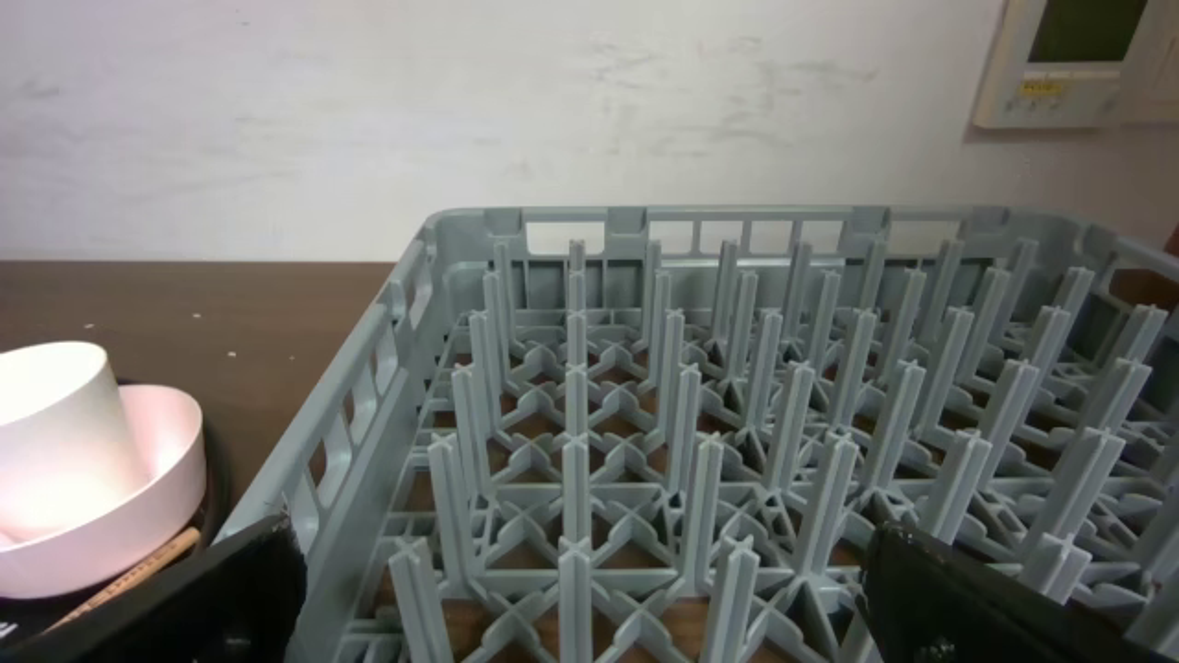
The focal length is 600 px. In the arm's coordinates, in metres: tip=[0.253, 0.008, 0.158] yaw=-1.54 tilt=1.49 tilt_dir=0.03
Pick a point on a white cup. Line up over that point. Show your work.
White cup: pixel (70, 466)
Where the gripper would land: below the image
Gap right in the image ~ -0.241 m
Gap up in the image ~ 0.141 m
Image right, in the arm's axes = (cos(yaw), sin(yaw)) = (cos(-1.54), sin(-1.54)) = (0.031, -1.000)
Image up, in the arm's axes = (-sin(yaw), cos(yaw)) = (1.000, 0.031)
Move = gap right * image right + gap up * image up = -0.241 * (0.031, -1.000) + 0.141 * (1.000, 0.031) = (0.134, 0.245) m
New position = tip + move = (0.253, 0.008) + (0.134, 0.245) = (0.387, 0.253) m
Length of the move = sqrt(0.134**2 + 0.245**2) = 0.279 m
Lined up already (within 0.02 m)? 0.279 >= 0.02, so no
